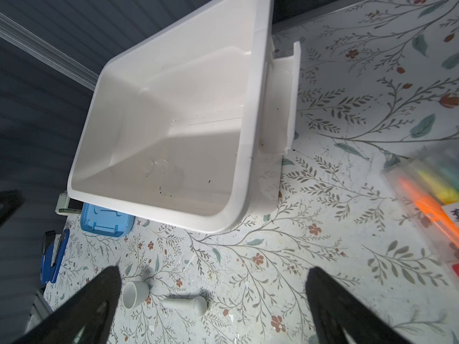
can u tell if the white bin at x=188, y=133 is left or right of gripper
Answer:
left
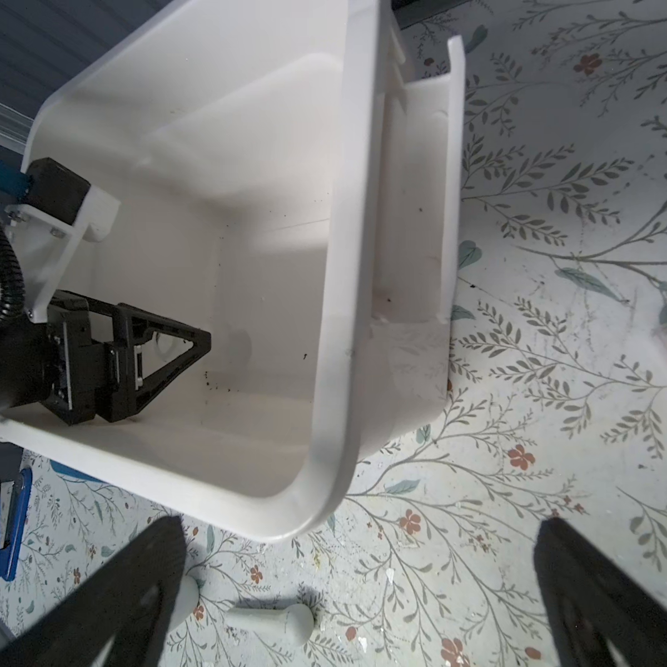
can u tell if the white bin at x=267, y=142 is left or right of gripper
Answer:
left
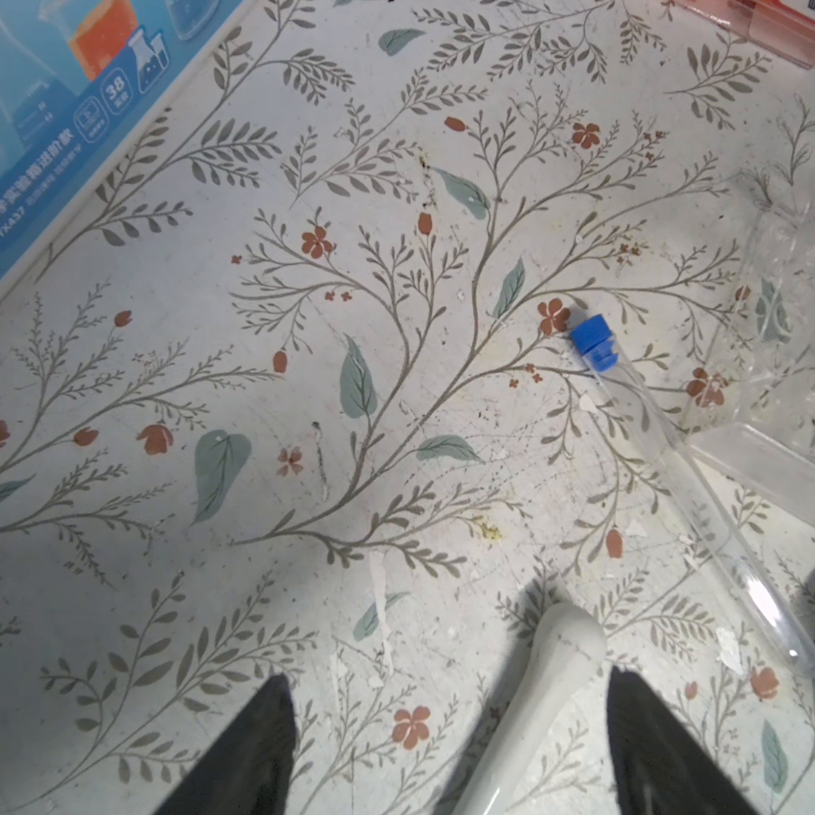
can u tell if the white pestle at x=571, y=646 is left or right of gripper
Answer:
right
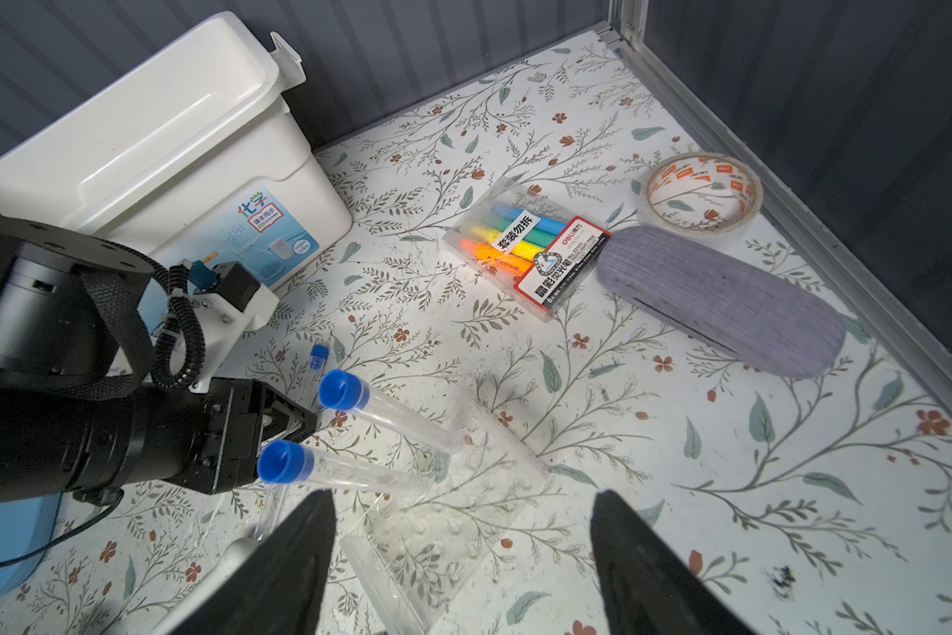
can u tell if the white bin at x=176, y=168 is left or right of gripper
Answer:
left
